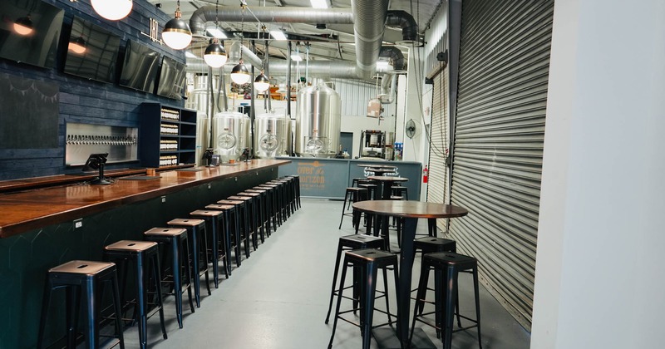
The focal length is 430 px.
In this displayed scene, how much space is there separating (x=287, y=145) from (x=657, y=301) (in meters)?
10.1

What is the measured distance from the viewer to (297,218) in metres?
7.48

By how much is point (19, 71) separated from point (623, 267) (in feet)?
17.2

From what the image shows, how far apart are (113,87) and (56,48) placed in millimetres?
1378

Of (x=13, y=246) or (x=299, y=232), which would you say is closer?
(x=13, y=246)

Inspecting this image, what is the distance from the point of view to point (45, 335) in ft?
7.79

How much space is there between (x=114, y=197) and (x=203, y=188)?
2.27 metres

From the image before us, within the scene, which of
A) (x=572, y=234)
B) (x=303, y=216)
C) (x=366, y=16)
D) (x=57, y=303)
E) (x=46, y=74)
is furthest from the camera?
(x=303, y=216)

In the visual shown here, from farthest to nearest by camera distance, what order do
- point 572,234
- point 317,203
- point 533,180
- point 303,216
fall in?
point 317,203, point 303,216, point 533,180, point 572,234

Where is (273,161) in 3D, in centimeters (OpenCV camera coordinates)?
(-113, -25, 831)

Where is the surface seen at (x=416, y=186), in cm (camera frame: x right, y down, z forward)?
(189, 27, 977)

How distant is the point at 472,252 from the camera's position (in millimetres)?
4863

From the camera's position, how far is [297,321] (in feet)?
10.4

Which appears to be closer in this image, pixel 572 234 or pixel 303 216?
pixel 572 234

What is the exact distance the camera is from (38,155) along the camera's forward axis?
4.70 metres

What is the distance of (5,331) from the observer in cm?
210

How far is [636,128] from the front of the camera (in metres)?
1.95

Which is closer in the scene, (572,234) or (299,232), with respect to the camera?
(572,234)

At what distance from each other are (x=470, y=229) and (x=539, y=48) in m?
2.33

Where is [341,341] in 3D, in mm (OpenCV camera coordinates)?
(58, 1116, 2873)

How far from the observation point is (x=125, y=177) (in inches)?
173

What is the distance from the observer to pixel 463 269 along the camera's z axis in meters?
2.69

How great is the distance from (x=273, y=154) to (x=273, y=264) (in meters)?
6.17
